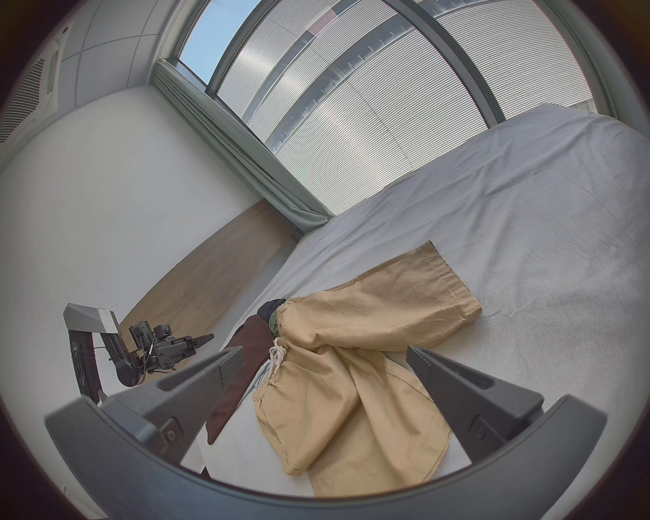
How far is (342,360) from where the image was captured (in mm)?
268

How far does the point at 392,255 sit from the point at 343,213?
82.1cm

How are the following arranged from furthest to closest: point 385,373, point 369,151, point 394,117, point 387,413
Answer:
point 369,151 → point 394,117 → point 385,373 → point 387,413

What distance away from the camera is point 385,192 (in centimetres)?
91.7

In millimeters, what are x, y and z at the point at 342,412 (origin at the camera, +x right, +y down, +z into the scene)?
(25, 198, 185)

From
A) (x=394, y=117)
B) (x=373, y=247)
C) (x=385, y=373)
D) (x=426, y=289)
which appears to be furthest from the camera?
(x=394, y=117)

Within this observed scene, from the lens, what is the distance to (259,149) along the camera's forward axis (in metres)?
1.111

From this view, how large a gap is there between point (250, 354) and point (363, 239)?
0.541 meters

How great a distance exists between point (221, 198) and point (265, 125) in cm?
65.8

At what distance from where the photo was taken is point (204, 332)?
0.789m

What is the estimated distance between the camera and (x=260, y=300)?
906mm

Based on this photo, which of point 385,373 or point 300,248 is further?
point 300,248

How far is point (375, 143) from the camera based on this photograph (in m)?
0.974

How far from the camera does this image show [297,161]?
121.7 cm

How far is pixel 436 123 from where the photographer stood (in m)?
0.765

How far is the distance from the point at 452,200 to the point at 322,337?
48.7 centimetres

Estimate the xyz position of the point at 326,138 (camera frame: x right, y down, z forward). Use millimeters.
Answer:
(17, -831, 1056)

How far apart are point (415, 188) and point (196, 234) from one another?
125.1cm

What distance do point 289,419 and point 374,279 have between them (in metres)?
0.338

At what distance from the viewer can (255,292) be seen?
3.564 ft

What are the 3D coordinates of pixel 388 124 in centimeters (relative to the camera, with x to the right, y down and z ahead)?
(39.7, -83.4, 87.5)

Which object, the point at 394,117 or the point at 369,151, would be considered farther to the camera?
the point at 369,151

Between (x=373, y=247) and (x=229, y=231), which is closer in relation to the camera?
(x=373, y=247)
